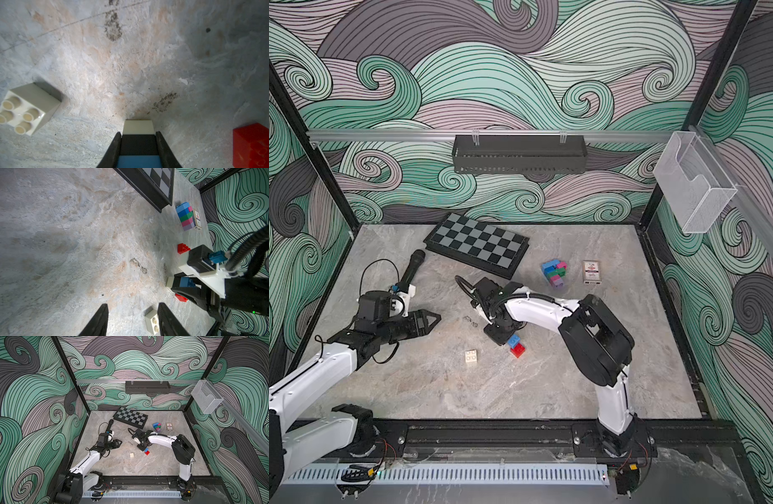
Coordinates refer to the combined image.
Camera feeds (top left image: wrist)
Q: i need the depth for the blue brick at 139,161
In centimeters, please. No need to be exact. Don't use digits.
A: seven centimetres
Q: From end to end, how long is the cream brick at 138,126, in centimeters? No need to be exact. Don't use digits.
A: three centimetres
